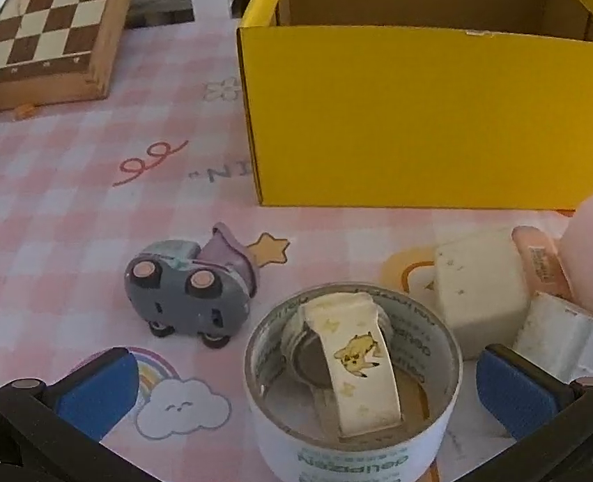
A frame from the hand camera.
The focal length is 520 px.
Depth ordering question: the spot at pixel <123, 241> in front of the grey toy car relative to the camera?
No.
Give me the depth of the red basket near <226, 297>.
No red basket visible.
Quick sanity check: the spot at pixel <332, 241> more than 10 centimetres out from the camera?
Yes.
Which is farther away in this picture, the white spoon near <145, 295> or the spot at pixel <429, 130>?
Not in view.
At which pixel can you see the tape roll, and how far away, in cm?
<354, 431>, 16.6 centimetres
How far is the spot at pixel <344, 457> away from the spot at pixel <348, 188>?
Approximately 17.6 centimetres.
